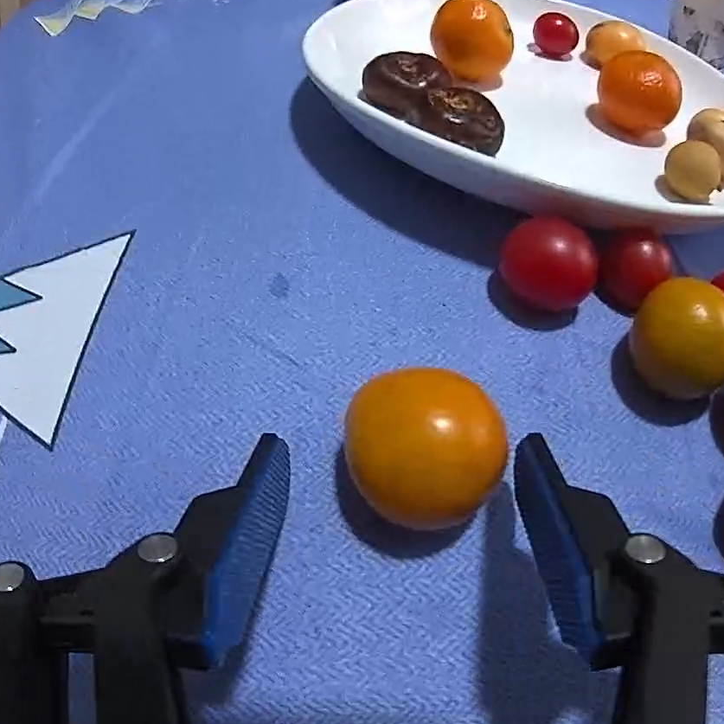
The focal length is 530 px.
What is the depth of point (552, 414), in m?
0.149
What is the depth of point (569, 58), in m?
0.309
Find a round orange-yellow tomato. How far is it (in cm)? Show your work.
Pixel: (425, 447)
Opposite edges: (343, 449), (508, 449)
Apparent size = 508 − 343 = 165 px
Real size ≈ 3.3 cm
Distance from the camera = focal length × real size ÷ apparent size = 530 × 3.3 ÷ 165 = 10.6 cm
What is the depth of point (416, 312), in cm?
17.1
